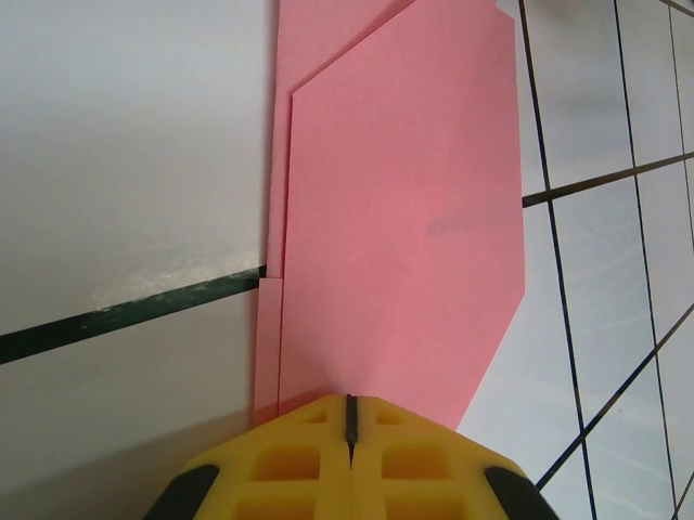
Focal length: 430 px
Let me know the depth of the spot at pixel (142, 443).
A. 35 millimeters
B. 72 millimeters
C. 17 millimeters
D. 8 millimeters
B.
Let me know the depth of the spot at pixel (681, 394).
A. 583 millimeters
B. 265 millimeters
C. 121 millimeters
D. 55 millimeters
B.
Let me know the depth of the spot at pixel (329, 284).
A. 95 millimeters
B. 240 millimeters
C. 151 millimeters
A.
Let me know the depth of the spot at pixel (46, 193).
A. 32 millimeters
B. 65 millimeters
B.
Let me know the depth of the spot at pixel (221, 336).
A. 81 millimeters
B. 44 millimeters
A.
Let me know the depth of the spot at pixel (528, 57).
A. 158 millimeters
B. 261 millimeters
A.
